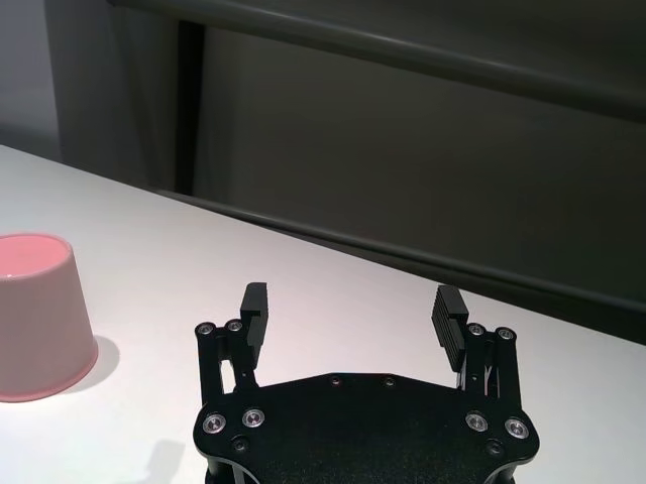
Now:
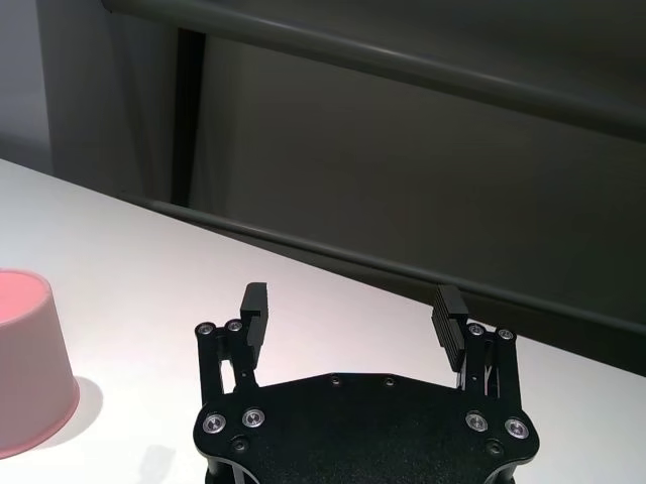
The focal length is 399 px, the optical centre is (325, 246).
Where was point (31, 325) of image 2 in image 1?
[55, 278]
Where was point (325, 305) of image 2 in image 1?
[325, 276]
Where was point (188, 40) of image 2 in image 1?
[188, 33]
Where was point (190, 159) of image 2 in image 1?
[193, 150]
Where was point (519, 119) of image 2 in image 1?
[515, 101]
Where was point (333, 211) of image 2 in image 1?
[334, 197]
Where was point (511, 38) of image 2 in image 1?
[505, 21]
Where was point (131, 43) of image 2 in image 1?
[133, 36]
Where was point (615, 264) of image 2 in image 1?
[613, 243]
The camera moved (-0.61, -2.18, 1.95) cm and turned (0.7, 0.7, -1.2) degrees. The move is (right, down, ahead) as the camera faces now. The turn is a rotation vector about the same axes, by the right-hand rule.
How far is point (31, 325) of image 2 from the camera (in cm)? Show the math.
Match in image 1: (55, 278)
Lens distortion: small
Without the rotation = (55, 278) rotated by (-0.7, -0.7, 1.2) degrees = (47, 277)
Shift in y = 277 − 325 = -48 px
Pixels from centre = 277 − 246 = 31 px
Depth = (focal length × move down − pixels from centre × move ahead) / shift = (399 × (-2.18) − 31 × 1.95) / (-48) = (-869.82 − 60.45) / (-48) = -930.27 / (-48) = 19.4 cm
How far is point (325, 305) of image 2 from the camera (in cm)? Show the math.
Match in image 1: (325, 276)
Lens distortion: small
Without the rotation = (325, 276) rotated by (-0.7, -0.7, 1.2) degrees = (319, 281)
Shift in y = 281 − 305 = -24 px
Pixels from centre = 281 − 246 = 35 px
Depth = (focal length × move down − pixels from centre × move ahead) / shift = (399 × (-2.18) − 35 × 1.95) / (-24) = (-869.82 − 68.25) / (-24) = -938.07 / (-24) = 39.1 cm
